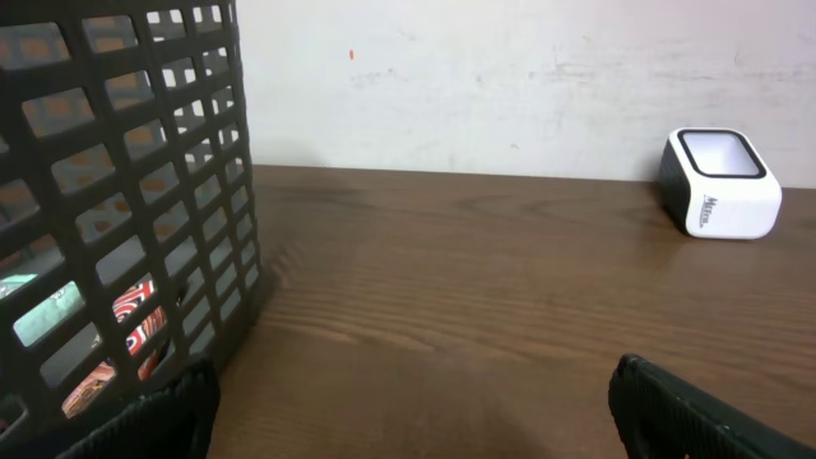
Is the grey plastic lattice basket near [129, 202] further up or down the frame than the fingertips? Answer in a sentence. The grey plastic lattice basket near [129, 202] is further up in the frame.
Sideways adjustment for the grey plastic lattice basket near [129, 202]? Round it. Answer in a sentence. With respect to the gripper tips, the lateral displacement of the grey plastic lattice basket near [129, 202] is 0.13 metres to the left.
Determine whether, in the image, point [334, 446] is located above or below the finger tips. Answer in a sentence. Point [334, 446] appears below the finger tips in the image.
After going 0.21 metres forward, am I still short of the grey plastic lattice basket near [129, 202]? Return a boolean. False
